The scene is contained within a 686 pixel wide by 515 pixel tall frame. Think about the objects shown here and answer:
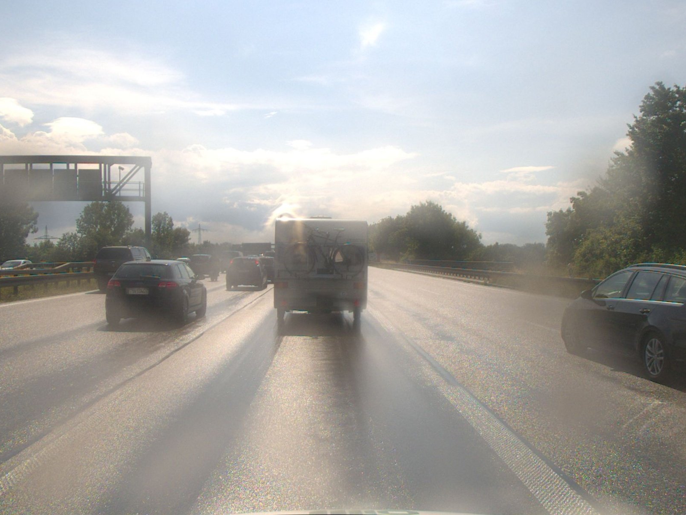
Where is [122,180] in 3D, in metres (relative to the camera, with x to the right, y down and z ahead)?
(-15.08, -4.99, 47.11)

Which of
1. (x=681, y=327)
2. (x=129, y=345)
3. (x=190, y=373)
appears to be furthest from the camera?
(x=129, y=345)

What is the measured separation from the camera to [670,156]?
98.8 ft

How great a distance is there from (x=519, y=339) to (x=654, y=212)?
20.2 m

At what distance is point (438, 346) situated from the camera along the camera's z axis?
1198cm

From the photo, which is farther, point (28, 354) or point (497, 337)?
point (497, 337)

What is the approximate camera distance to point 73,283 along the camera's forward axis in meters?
31.1

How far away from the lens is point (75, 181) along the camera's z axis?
47950 millimetres

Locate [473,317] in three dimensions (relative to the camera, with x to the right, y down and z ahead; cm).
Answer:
(336, 148, 1787)

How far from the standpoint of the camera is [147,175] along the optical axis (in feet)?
155

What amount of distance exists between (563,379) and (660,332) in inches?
50.9

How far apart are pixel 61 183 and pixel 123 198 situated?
4.86 meters

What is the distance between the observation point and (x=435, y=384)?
28.0 feet

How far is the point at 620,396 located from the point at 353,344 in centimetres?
831

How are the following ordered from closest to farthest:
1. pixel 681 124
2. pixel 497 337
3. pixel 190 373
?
pixel 190 373 → pixel 497 337 → pixel 681 124

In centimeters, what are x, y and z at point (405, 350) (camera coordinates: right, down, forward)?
(104, 149, 1163)

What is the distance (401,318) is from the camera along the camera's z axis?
17.4 m

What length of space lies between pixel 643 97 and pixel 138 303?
25.7 metres

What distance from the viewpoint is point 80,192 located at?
47.9 metres

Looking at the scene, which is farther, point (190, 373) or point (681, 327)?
point (190, 373)

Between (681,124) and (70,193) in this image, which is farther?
(70,193)

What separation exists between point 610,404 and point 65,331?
33.9ft

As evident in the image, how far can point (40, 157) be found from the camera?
4709 cm
